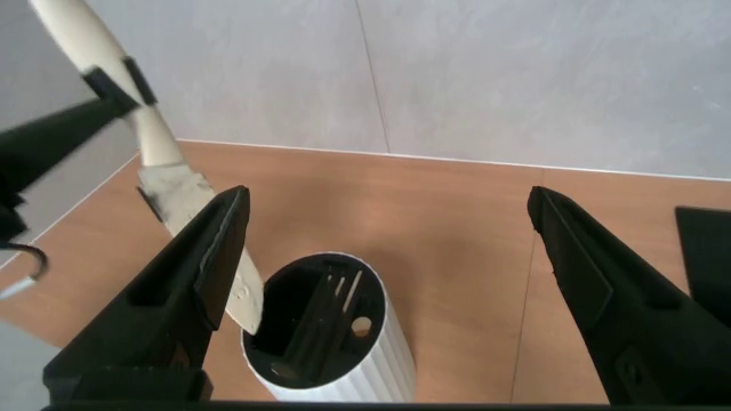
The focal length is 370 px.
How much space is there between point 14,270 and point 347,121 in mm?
876

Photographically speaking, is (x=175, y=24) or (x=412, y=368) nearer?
(x=412, y=368)

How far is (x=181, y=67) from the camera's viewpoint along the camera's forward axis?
91.3 centimetres

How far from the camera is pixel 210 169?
1.01 m

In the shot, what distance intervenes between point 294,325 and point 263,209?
0.51 m

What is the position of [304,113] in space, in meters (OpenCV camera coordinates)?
(-0.137, -0.211, 0.862)

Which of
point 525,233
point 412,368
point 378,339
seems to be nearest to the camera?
point 378,339

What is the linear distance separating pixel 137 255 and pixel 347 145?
0.54 m

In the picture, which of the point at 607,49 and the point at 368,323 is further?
the point at 607,49

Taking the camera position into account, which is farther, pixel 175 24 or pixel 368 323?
pixel 175 24

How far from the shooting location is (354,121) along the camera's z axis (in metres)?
0.82

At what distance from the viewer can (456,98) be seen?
0.68 metres

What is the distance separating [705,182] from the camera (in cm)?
61.7

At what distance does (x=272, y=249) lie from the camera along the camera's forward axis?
749 millimetres

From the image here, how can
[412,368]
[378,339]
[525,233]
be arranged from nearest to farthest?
[378,339] < [412,368] < [525,233]

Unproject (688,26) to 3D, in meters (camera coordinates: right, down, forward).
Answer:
(0.424, -0.232, 0.478)

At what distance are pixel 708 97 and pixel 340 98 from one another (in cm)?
60.8

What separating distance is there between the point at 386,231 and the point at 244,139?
0.54m

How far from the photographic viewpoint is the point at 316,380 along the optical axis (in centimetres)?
32.5

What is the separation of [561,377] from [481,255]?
216 millimetres

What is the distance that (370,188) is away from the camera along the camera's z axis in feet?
2.68

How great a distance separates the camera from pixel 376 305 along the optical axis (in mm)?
365

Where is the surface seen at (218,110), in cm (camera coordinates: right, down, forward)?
(-38.2, -24.8, 97.6)
